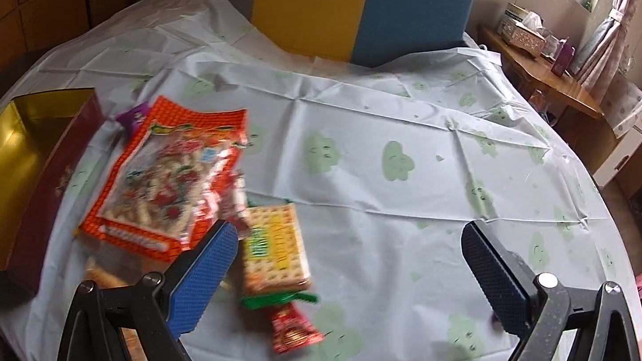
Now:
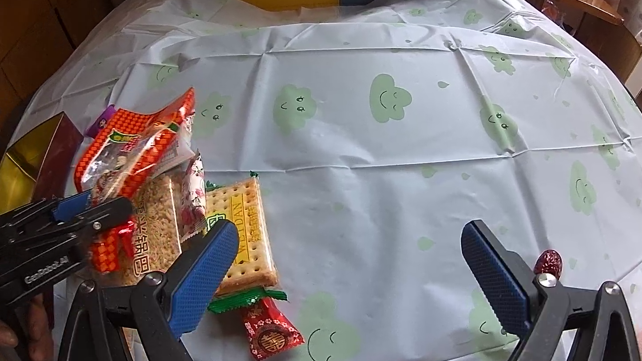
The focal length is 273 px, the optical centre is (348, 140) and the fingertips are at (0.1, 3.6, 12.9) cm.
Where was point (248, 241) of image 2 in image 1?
[288, 253]
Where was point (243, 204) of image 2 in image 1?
[282, 224]
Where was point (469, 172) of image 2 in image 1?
[452, 229]
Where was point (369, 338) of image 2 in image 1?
[369, 343]
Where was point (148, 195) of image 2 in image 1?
[189, 198]
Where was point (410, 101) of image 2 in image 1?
[413, 167]
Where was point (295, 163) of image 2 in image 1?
[319, 199]
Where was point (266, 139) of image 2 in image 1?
[296, 174]
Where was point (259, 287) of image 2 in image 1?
[294, 290]
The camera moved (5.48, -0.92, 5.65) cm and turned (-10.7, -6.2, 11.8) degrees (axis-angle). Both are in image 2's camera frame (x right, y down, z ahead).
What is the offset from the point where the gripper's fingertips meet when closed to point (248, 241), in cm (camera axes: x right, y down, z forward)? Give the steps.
Same point in image 1: (288, 253)
Lens distortion: too large to triangulate
Depth ≈ 16.0 cm
Right of the camera ≈ -6.5 cm
Down from the camera ≈ 6.6 cm
Offset = (right, down, depth) - fingertips = (-6.5, 6.6, 16.0) - (0.1, 3.6, 12.9) = (-6.6, 3.0, 3.1) cm
Would the fingertips close on that exact spot? no
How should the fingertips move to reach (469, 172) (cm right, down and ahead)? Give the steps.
Same point in image 1: (452, 229)
Lens distortion: too large to triangulate
Depth ≈ 22.6 cm
Right of the camera ≈ 10.7 cm
Down from the camera ≈ 2.9 cm
Offset = (right, down, depth) - fingertips = (10.7, 2.9, 22.6) - (0.1, 3.6, 12.9) = (10.6, -0.7, 9.7) cm
Would the fingertips close on that exact spot? no
